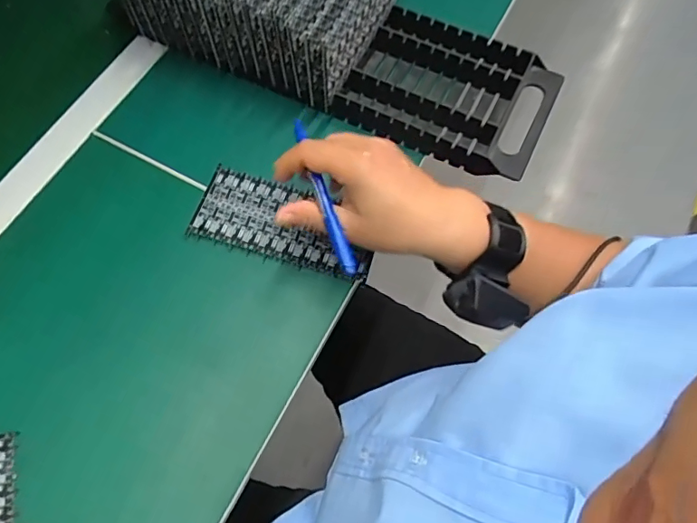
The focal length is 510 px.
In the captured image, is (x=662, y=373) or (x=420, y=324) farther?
(x=420, y=324)

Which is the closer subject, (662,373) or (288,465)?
(662,373)

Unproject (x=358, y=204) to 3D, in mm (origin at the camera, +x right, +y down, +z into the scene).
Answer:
(7, -41, 374)

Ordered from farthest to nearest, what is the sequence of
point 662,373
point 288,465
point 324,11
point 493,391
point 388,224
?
point 288,465 > point 324,11 > point 388,224 > point 493,391 > point 662,373

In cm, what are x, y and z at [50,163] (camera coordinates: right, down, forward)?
(-31.0, -10.2, 50.3)

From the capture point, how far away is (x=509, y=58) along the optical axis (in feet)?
1.710

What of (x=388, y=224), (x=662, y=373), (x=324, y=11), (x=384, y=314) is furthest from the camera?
(x=384, y=314)

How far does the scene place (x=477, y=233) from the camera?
0.391m

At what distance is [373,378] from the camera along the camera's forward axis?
0.754 m

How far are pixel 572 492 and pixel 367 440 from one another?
20.2 cm

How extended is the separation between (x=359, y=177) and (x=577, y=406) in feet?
0.637

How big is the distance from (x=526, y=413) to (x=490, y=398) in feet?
0.087

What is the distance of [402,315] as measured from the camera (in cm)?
71.7

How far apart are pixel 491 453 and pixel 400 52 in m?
0.405

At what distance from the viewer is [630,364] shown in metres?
0.271

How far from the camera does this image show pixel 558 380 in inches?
11.31

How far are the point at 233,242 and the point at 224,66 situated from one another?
190 millimetres

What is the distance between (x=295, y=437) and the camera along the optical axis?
1080mm

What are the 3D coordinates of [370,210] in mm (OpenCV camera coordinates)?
(15, -37, 373)

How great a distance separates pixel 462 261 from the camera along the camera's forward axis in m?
0.397

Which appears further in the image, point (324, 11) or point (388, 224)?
point (324, 11)

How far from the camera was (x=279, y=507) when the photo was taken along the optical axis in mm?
613

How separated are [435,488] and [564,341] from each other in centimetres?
11.0
